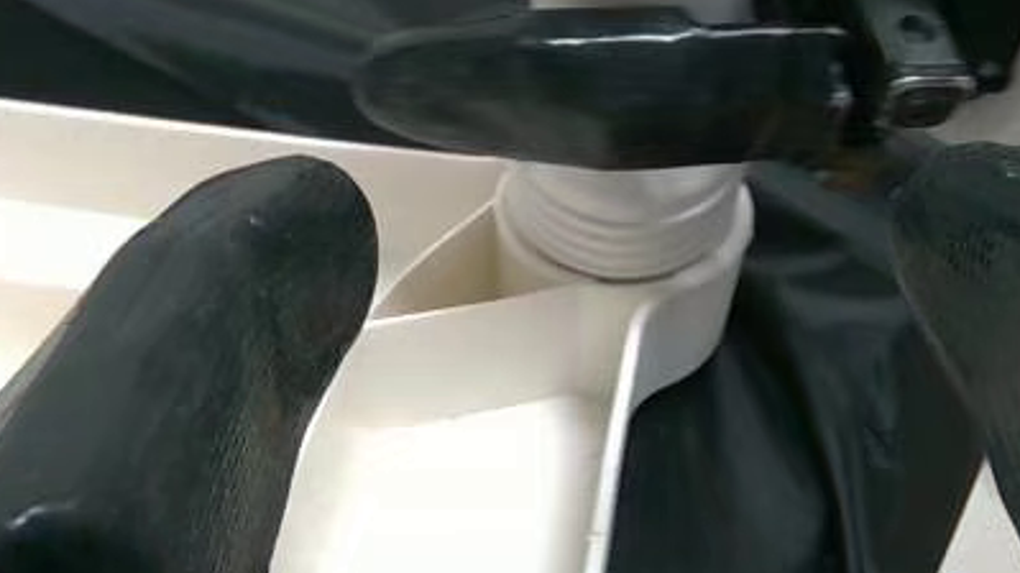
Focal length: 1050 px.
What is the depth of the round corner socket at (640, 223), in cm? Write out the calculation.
True size: about 4.7 cm
Edge pixels: (496, 220), (731, 226)
Apparent size = sqrt((731 - 496)^2 + (226 - 220)^2) = 235 px
Distance from the camera = focal length * true size / apparent size = 1050 * 4.7 / 235 = 21.0 cm
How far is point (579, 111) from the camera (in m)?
0.148
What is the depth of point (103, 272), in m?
0.074
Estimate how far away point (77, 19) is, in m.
0.338
